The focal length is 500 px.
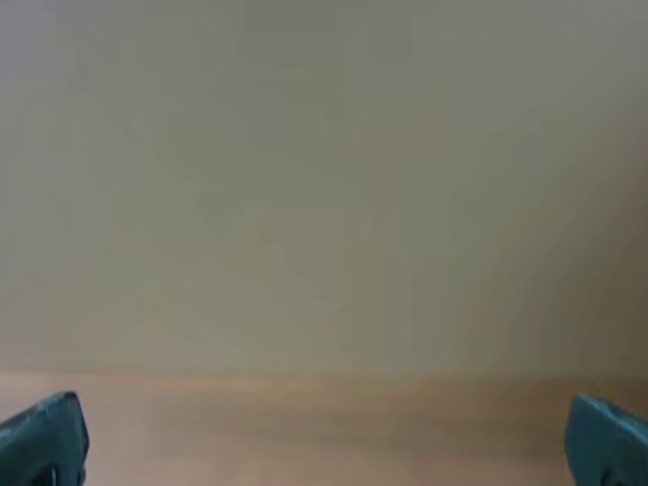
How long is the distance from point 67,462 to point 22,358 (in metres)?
0.70

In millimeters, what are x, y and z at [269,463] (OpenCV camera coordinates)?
(-58, 236, 538)

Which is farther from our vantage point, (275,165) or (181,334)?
(181,334)

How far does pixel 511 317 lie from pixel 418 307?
0.12 m

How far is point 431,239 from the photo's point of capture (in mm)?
568

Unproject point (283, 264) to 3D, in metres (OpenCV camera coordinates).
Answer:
(-0.047, 0.025, 0.593)

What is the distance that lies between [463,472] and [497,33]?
17.29 inches

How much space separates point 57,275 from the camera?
617 millimetres

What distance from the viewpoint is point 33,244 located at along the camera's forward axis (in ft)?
1.96

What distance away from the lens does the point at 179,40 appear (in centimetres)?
47.6

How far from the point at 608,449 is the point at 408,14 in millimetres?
445

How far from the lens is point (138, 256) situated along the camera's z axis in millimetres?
598

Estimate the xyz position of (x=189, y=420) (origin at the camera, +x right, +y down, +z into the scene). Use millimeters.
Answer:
(-159, 210, 598)

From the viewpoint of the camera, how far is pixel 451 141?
20.18 inches

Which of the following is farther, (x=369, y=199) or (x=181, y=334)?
(x=181, y=334)

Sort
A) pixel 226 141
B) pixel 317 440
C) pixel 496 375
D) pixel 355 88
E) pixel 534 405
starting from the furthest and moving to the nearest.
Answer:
1. pixel 496 375
2. pixel 534 405
3. pixel 317 440
4. pixel 226 141
5. pixel 355 88

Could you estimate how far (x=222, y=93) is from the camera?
50.1 centimetres

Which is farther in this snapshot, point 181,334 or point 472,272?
point 181,334

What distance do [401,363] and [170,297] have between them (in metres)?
0.31

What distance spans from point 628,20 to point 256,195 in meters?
0.40

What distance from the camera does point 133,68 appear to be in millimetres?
492

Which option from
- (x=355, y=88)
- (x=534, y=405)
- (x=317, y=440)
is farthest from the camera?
(x=534, y=405)

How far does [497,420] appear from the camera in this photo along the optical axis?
0.58m
